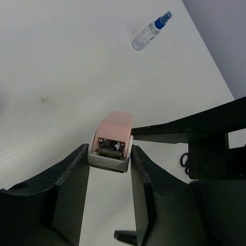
### I'm wondering how far point (46, 177) is from the small pink-and-white stapler seen at (112, 134). Reply in plain English.
About 56 mm.

### Taking the small pink-and-white stapler seen at (112, 134) as the closer one, how much farther is point (43, 88)? Reply in plain English.
My estimate is 254 mm.

### What's the depth to point (190, 152)? Reply in plain English.
About 215 mm.

